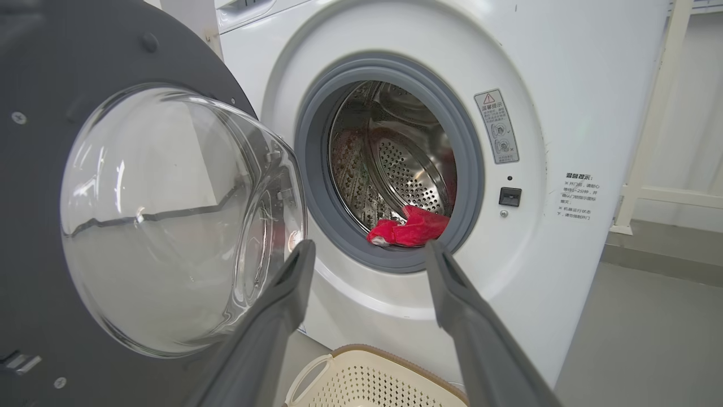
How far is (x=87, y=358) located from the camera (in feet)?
0.599

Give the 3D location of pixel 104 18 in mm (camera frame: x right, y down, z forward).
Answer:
(-203, -147, 210)

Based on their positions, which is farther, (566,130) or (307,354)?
(307,354)

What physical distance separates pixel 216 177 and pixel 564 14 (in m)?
0.350

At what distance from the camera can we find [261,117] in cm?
48.7

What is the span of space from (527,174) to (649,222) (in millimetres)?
1031

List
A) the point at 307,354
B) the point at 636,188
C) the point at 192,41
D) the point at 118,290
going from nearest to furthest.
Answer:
1. the point at 118,290
2. the point at 192,41
3. the point at 307,354
4. the point at 636,188

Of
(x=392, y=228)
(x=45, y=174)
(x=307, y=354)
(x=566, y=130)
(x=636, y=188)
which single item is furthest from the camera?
(x=636, y=188)

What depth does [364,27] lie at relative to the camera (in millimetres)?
340

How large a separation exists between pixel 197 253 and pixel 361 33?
1.033 feet

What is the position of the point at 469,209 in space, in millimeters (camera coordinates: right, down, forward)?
(138, 9, 347)

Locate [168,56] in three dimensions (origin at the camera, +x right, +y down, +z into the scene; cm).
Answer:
(-19.0, -14.6, 27.1)

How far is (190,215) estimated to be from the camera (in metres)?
0.256

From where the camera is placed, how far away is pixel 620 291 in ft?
2.425

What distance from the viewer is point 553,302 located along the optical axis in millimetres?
310

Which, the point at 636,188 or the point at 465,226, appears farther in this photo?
the point at 636,188

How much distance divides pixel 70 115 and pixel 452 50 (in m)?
0.337

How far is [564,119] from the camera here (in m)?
0.249

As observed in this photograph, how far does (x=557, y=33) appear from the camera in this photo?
231mm

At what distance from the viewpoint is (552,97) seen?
9.79 inches

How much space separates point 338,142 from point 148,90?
1.184ft

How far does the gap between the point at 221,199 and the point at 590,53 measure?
0.363 meters

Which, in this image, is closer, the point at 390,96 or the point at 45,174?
the point at 45,174
